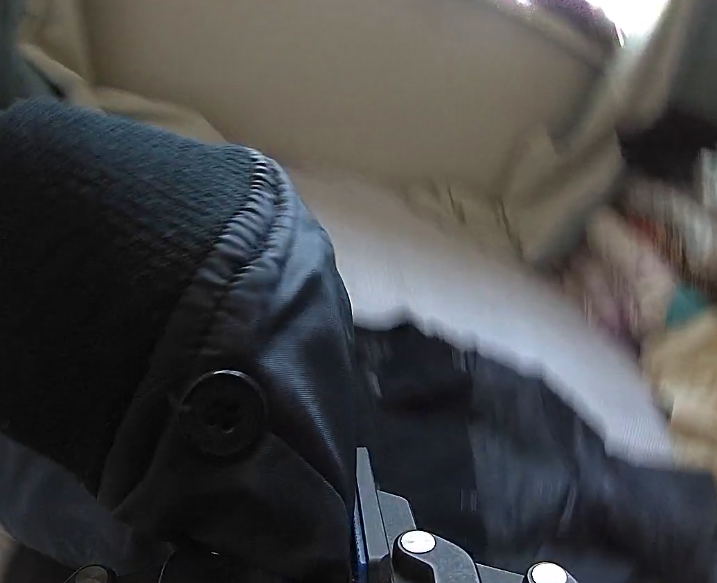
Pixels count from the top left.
[request] how far away is the black ribbed knit cuff at 71,258 from the camera in this shot
Answer in meters.
[reply] 0.052m
[request] Quick check: how far is the black ribbed knit cuff at 71,258 from point 314,500? Answer in meters.
[reply] 0.054m
[request] From this vantage point, how far off is the round black button at 223,414? Answer in meters.
[reply] 0.054m
[request] Can you tell if point 474,299 is closer to the camera than point 399,203? Write 1 for yes and 0 for no.
[reply] 1
